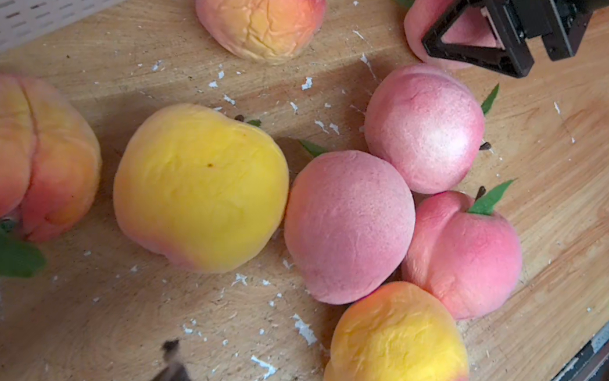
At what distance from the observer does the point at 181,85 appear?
10.23 inches

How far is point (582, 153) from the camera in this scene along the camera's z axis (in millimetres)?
339

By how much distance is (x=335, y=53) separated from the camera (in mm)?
290

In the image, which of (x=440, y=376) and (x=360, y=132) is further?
(x=360, y=132)

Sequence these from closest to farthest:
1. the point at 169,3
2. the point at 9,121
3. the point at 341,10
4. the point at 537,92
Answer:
the point at 9,121 → the point at 169,3 → the point at 341,10 → the point at 537,92

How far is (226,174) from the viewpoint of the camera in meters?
0.185

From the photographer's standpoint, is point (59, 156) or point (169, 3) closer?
point (59, 156)

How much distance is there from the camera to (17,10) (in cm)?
20.0

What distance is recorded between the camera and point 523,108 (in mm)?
329

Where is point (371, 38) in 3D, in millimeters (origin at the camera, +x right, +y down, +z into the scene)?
(55, -115, 301)

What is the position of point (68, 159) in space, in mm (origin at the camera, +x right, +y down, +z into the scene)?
(-96, -13, 187)

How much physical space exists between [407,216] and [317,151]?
8.1cm

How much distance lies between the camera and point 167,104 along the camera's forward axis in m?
0.256

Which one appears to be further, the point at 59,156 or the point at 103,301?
the point at 103,301

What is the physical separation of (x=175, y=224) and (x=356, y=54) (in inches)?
7.27

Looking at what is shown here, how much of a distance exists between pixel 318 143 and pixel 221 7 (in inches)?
3.92

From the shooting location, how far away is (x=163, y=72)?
25.9 cm

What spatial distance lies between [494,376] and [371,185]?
0.184 m

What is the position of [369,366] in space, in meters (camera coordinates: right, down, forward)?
(0.032, 0.077, 0.187)

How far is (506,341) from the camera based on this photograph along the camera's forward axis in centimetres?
28.1

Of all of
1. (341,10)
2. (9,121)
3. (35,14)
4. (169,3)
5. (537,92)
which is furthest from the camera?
(537,92)

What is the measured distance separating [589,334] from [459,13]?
27.3 cm

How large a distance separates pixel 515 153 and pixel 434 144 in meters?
0.153
